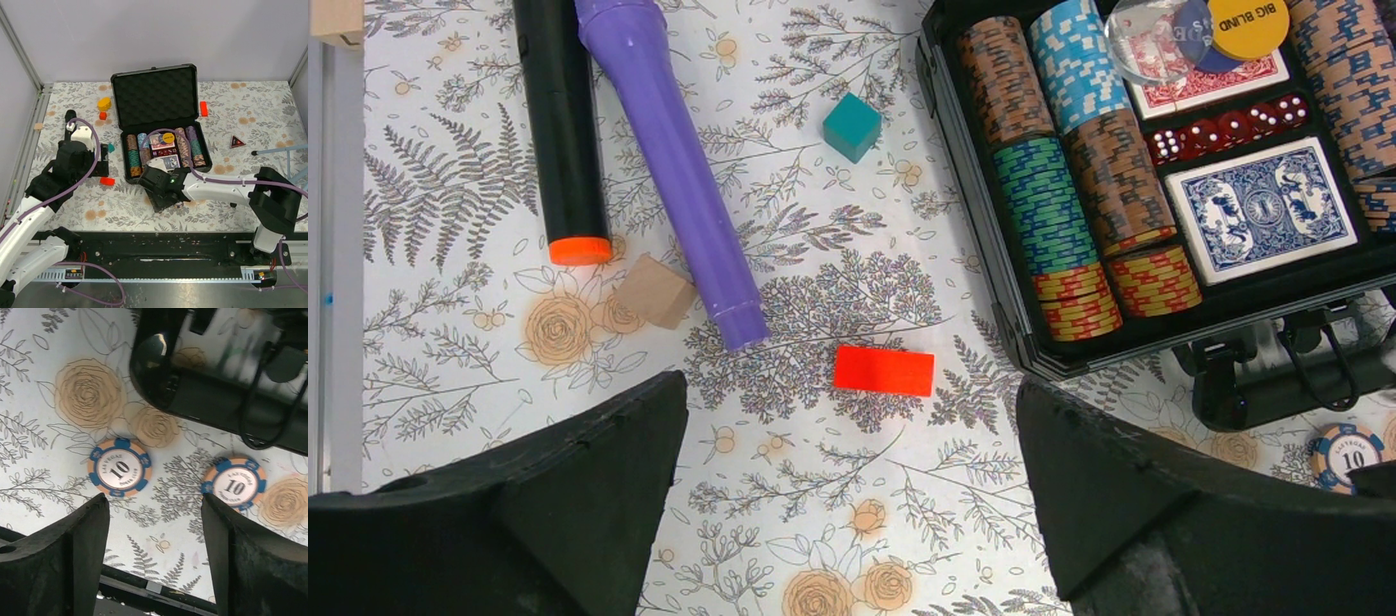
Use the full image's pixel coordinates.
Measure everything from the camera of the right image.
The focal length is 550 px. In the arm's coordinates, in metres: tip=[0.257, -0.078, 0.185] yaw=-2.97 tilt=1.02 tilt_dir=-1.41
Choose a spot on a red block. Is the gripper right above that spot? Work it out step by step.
Red block: at (883, 370)
Spot straight below the gripper: (849, 389)
Error right in the picture ~ 0.019 m
Error up in the picture ~ 0.011 m
Picture right, in the arm's axes = (cos(yaw), sin(yaw)) = (cos(-2.97), sin(-2.97)) = (-0.985, -0.171)
Picture up, in the arm's axes = (-sin(yaw), cos(yaw)) = (0.171, -0.985)
Move = error right * picture right + error up * picture up = 0.019 * (-0.985, -0.171) + 0.011 * (0.171, -0.985) = (-0.017, -0.014) m
New position = tip + move = (0.257, -0.078) + (-0.017, -0.014) = (0.240, -0.092) m
Distance to move = sqrt((-0.017)**2 + (-0.014)**2) = 0.022 m
Lined up (within 0.02 m)? 0.022 >= 0.02, so no
